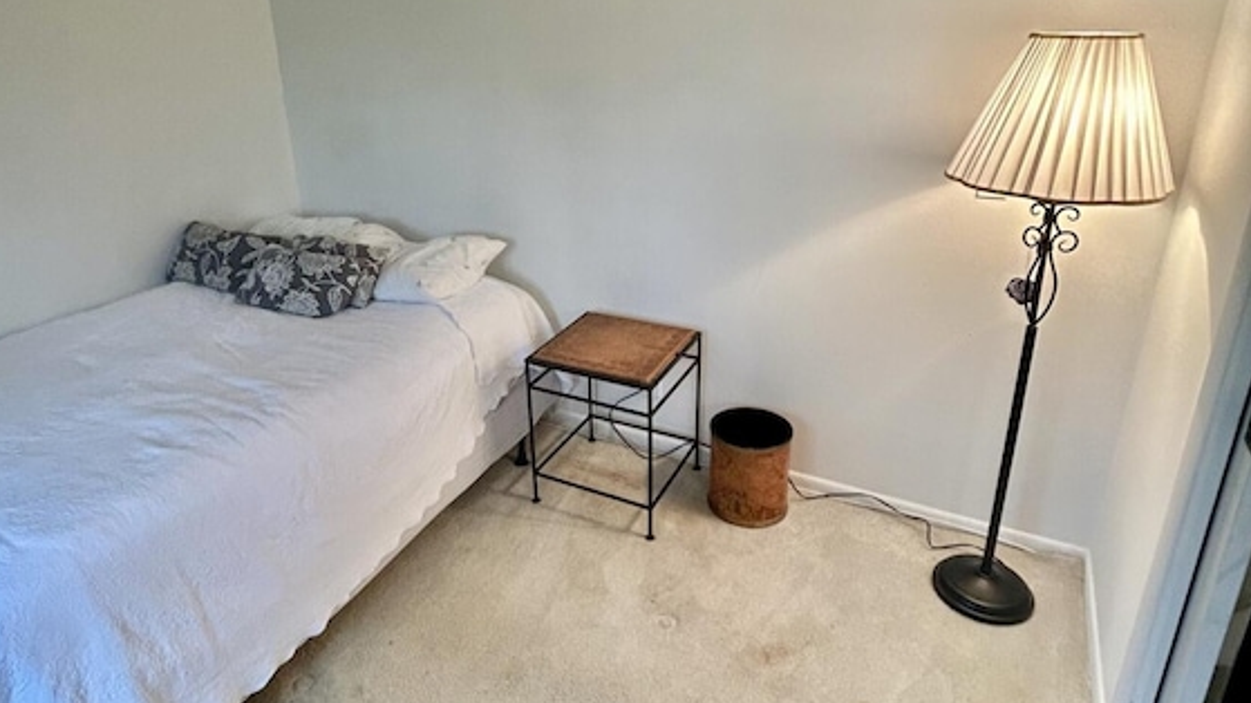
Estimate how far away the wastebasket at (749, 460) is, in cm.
228.5
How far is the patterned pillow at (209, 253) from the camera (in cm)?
271.6
